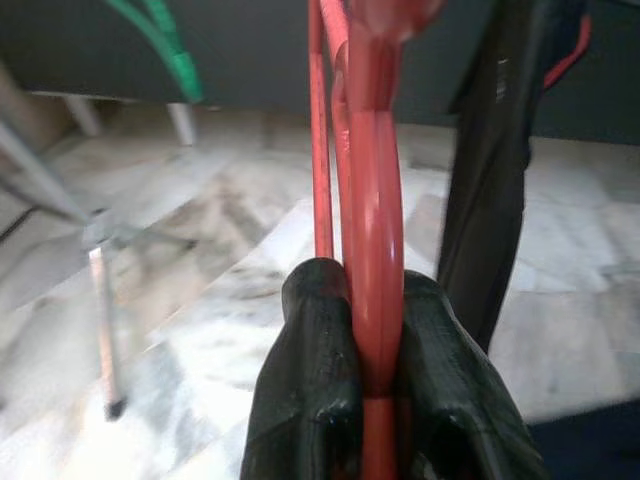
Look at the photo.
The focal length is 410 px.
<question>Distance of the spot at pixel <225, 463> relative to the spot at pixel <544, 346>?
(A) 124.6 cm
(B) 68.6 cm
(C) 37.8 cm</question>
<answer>(B) 68.6 cm</answer>
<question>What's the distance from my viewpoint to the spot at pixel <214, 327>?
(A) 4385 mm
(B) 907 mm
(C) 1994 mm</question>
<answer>(B) 907 mm</answer>
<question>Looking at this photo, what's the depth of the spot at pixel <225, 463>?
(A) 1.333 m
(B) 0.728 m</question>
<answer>(B) 0.728 m</answer>
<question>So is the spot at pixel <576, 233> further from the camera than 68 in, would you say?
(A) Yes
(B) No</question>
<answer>(B) No</answer>
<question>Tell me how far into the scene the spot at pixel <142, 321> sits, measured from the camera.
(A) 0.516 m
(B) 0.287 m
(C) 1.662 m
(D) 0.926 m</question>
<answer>(D) 0.926 m</answer>
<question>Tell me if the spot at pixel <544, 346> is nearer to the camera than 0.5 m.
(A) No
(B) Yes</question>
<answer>(A) No</answer>
